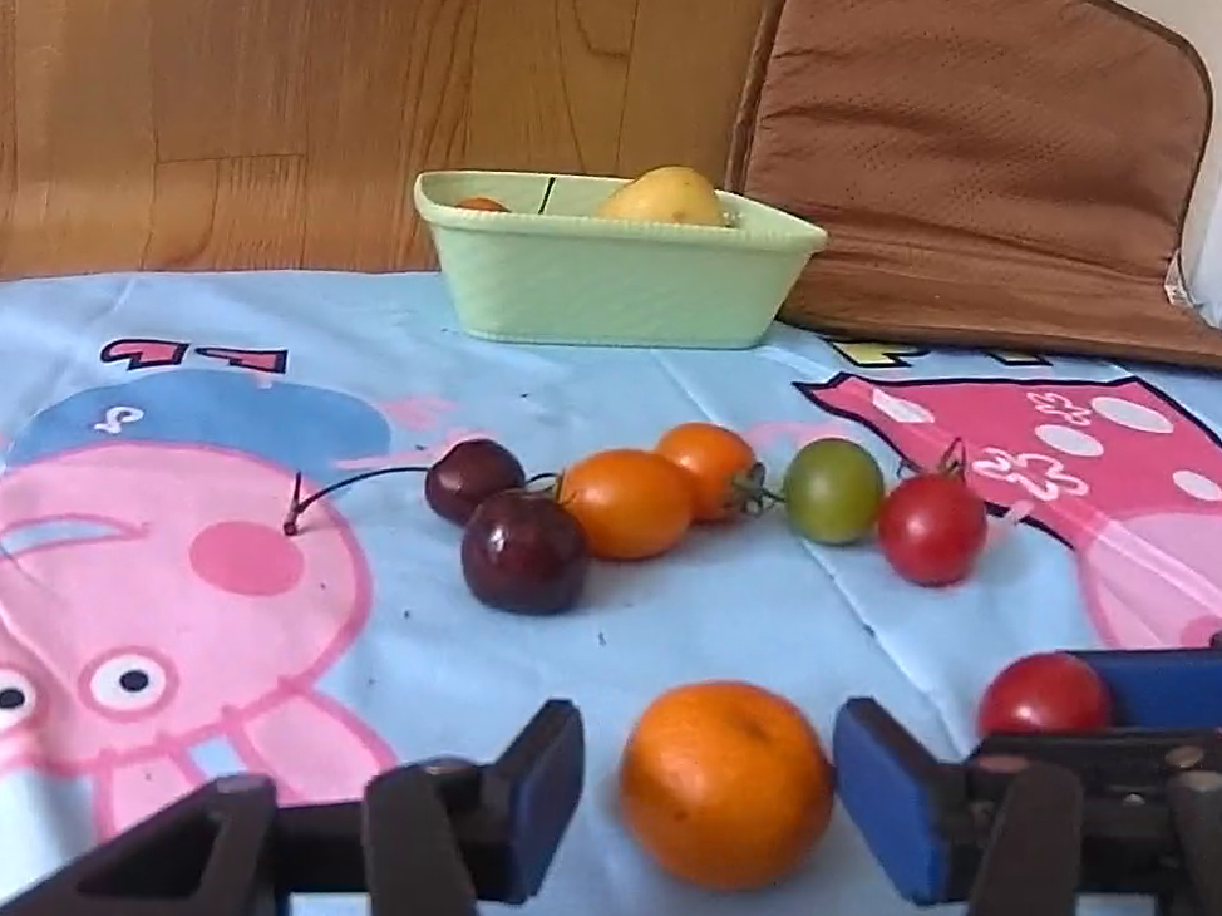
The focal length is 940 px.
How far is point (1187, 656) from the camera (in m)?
0.187
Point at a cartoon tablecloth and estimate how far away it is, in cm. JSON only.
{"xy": [73, 420], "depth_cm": 25.4}
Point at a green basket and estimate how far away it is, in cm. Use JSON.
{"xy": [619, 276], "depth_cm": 35.7}
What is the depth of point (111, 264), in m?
0.404
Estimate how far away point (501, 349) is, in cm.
35.5
